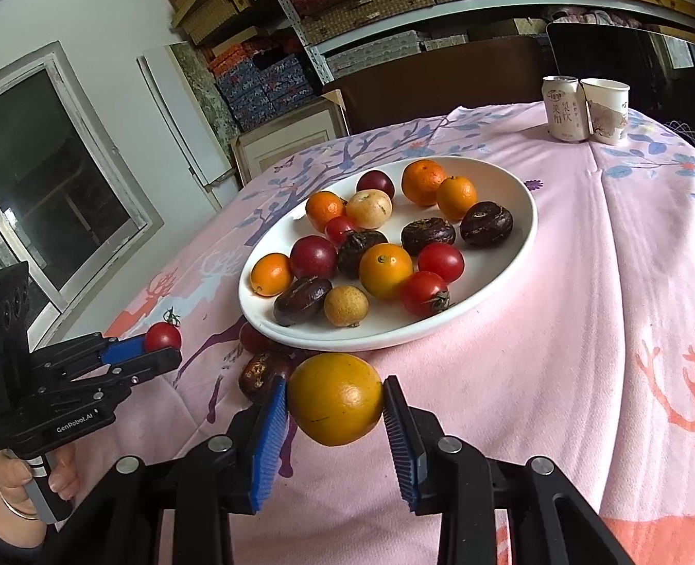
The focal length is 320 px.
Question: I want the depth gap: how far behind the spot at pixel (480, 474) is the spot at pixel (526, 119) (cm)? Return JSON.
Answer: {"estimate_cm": 36.4}

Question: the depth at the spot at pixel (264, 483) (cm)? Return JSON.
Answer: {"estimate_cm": 6.8}

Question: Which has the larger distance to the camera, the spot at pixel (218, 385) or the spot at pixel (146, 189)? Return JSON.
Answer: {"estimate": "spot at pixel (146, 189)"}

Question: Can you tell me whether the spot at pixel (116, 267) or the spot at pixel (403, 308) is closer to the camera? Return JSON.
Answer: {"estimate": "spot at pixel (403, 308)"}

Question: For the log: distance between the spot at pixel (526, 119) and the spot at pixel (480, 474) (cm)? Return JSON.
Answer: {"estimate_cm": 56.0}

